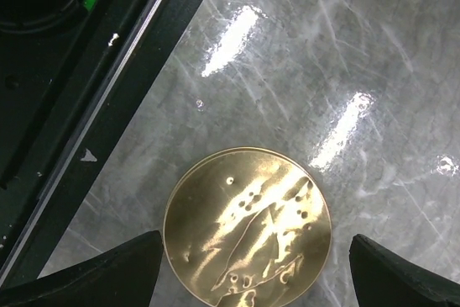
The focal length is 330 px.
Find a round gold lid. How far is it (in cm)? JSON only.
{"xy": [248, 223], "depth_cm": 16.1}
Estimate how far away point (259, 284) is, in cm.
16.6
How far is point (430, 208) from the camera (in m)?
0.175
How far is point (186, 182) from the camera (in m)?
0.156
